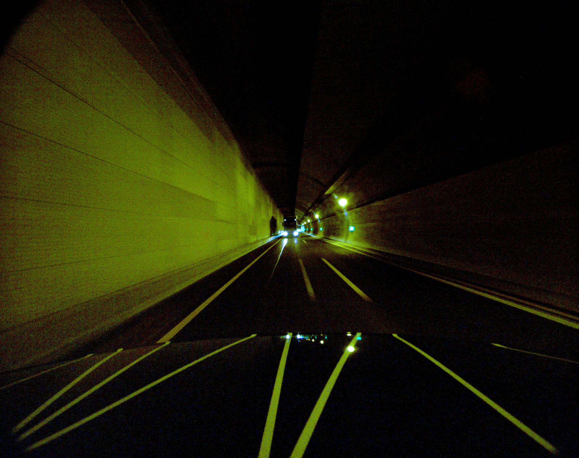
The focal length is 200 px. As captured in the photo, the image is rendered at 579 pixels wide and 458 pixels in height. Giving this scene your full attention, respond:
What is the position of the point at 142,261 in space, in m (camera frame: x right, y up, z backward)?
(-3.79, -0.76, -5.20)

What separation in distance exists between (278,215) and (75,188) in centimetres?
5343

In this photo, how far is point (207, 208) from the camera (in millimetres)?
9404

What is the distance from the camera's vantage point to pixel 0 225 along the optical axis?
107 inches

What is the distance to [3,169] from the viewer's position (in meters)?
2.77

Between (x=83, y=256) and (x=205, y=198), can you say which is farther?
(x=205, y=198)

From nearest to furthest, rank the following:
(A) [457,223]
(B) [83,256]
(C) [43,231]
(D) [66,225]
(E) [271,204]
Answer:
(C) [43,231]
(D) [66,225]
(B) [83,256]
(A) [457,223]
(E) [271,204]

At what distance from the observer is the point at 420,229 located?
877cm

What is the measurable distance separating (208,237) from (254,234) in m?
11.6

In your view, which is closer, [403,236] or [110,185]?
[110,185]

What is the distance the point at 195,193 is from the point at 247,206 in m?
9.51

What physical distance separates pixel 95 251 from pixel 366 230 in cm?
1472

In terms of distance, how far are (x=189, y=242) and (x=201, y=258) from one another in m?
1.20

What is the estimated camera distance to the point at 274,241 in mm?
28042

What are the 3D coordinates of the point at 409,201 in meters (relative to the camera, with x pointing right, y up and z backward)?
(5.45, 1.35, -9.35)

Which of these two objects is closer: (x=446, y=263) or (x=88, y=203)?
(x=88, y=203)

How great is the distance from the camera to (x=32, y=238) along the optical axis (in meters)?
3.04

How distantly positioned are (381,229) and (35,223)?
13.5 m

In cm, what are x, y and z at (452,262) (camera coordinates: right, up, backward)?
(541, -103, -680)

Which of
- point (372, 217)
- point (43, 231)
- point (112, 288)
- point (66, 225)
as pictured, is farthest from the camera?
point (372, 217)

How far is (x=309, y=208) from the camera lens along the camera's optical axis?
38.9 meters

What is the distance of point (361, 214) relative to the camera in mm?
15802

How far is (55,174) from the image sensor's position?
11.1 feet
